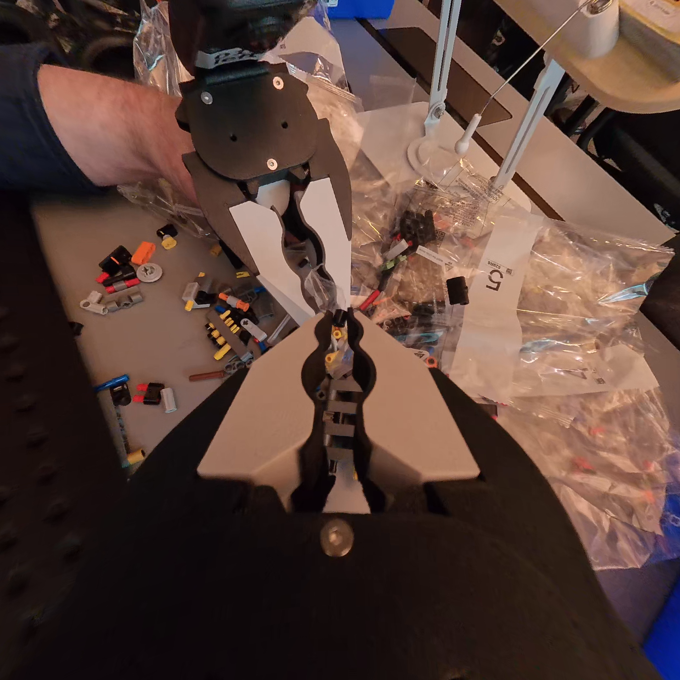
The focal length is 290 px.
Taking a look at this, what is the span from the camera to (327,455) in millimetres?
195

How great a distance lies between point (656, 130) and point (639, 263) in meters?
1.069

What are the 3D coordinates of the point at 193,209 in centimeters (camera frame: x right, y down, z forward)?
(-13.9, -12.3, 27.0)

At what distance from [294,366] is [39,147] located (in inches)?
10.27

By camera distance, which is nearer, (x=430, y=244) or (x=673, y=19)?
(x=673, y=19)

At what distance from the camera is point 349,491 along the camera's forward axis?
0.203 meters

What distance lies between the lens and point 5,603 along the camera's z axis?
138 mm

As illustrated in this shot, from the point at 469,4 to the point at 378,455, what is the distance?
2828 millimetres

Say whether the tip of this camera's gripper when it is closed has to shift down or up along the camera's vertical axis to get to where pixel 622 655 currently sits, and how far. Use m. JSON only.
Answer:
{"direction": "down", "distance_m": 0.060}

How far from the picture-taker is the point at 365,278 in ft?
0.850

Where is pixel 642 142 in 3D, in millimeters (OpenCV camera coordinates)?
(927, -605, 875)

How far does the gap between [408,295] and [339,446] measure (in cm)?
13.3

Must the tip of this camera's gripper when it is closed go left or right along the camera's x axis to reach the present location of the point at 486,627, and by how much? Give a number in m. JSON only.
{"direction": "right", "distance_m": 0.020}

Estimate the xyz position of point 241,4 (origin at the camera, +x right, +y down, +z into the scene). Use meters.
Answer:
(-0.030, -0.102, 0.086)

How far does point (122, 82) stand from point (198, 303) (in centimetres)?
15.2

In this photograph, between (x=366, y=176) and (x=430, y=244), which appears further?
(x=366, y=176)

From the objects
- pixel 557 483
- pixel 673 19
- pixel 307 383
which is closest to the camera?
pixel 307 383

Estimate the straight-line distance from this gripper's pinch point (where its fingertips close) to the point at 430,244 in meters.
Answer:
0.149

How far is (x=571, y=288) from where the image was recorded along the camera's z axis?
0.250m

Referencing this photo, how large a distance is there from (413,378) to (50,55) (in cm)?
31.4

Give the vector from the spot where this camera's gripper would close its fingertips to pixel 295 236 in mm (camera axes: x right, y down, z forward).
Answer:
(-32, -60, 53)

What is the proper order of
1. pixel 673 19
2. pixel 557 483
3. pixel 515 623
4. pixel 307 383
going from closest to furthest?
pixel 515 623
pixel 307 383
pixel 673 19
pixel 557 483

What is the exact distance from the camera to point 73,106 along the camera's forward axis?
0.622ft

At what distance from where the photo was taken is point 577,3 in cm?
16.4

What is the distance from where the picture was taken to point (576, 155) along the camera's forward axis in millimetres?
434

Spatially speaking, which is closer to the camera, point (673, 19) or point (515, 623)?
point (515, 623)

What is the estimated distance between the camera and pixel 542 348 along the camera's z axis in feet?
0.813
